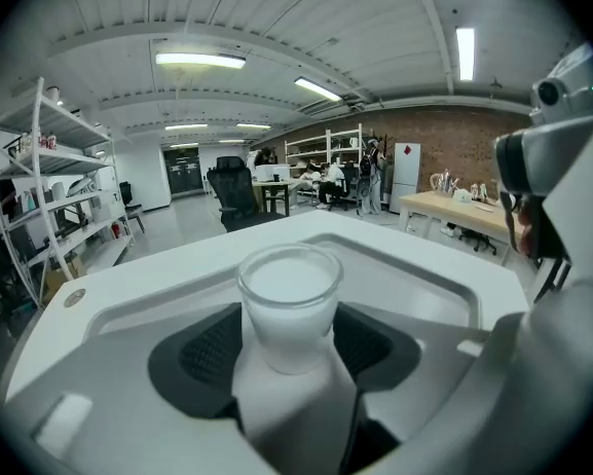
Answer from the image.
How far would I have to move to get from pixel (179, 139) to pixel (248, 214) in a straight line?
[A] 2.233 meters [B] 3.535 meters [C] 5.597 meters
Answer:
C
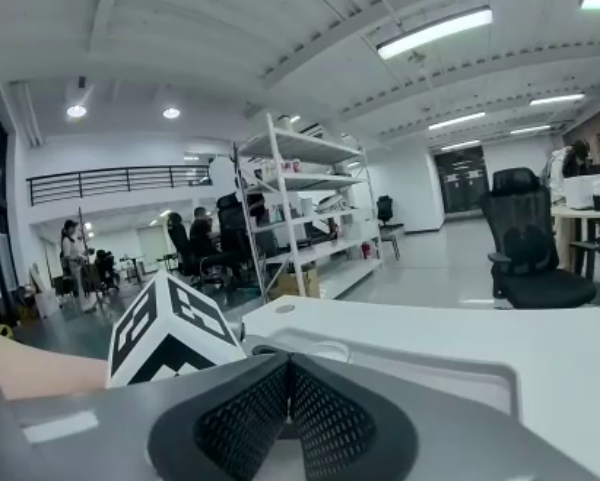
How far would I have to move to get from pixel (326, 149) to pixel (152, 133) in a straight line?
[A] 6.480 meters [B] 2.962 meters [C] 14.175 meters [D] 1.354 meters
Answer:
A
